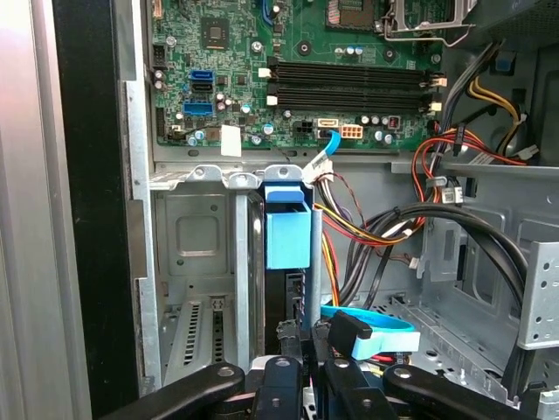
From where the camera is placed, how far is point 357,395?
88 millimetres

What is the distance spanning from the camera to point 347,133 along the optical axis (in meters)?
0.293

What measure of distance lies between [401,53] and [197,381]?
0.984 ft

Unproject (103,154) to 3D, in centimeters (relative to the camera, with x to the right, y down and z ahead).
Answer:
(-6.4, -2.2, 12.5)

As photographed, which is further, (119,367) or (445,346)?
(445,346)

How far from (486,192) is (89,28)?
0.873ft

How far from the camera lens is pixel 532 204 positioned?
0.720 feet

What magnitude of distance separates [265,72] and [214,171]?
14.8 centimetres

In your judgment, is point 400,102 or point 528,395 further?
point 400,102

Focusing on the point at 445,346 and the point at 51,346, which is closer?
the point at 445,346

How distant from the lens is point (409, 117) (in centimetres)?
30.7

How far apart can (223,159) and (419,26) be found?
196 mm

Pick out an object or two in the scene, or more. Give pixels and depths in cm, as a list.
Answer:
- disk (286,234): 15.9 cm

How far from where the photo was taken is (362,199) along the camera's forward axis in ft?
1.070

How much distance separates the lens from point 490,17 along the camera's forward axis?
0.853 feet

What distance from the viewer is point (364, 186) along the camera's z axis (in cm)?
32.4

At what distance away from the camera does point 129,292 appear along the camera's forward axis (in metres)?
0.135

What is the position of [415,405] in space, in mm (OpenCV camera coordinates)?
(37, 53, 94)
